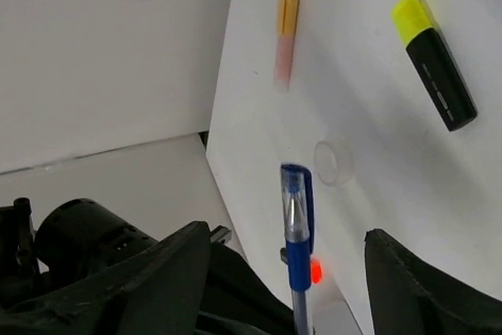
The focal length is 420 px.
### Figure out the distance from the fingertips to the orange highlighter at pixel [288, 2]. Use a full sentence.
Distance from the claw tips to the orange highlighter at pixel [288, 2] is estimated at 37.9 cm.

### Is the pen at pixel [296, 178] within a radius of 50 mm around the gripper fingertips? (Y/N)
Y

